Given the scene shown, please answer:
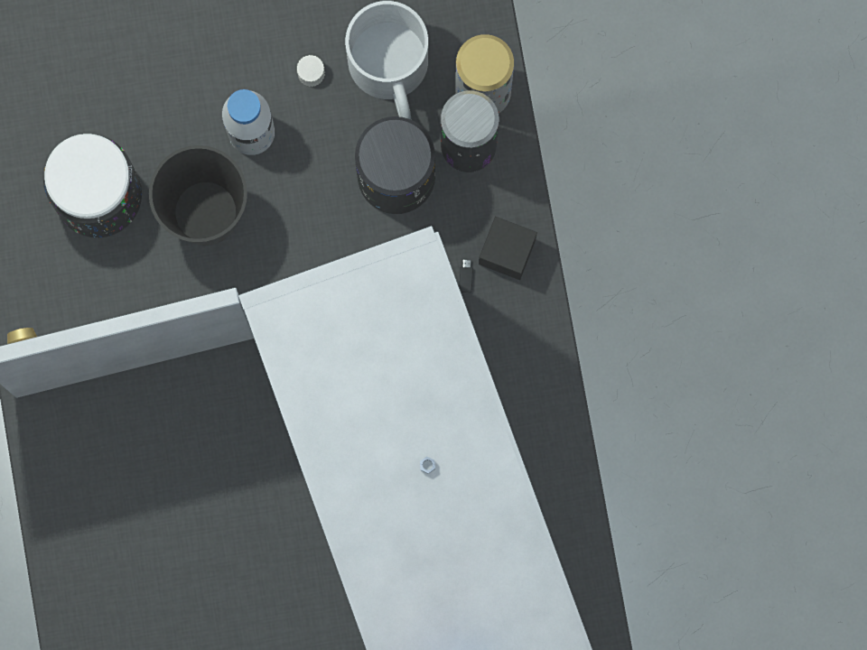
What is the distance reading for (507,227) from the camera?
3.04 m

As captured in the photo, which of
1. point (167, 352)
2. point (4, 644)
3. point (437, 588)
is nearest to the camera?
point (437, 588)

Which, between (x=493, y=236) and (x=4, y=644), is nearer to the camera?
(x=493, y=236)

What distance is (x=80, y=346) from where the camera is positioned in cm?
284.8

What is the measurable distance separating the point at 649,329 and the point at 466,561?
1222 mm

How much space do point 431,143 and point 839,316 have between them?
3.709 feet

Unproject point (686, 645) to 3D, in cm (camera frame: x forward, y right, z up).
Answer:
(393.1, 30.7, -38.9)

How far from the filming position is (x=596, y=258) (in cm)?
399.5

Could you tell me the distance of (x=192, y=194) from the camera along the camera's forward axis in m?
3.08

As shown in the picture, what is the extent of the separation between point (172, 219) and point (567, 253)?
3.373 ft

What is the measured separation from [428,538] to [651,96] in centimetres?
133.4

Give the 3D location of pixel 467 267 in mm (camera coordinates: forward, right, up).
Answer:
(3072, 32, 54)

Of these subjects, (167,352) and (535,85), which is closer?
(167,352)

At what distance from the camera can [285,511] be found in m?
3.05

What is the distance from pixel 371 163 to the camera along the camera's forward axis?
2979 millimetres

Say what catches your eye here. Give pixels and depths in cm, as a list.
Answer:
- cap [311,70]: 308.0 cm

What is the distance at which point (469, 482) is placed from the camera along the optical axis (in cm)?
281.0

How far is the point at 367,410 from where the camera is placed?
2819 millimetres
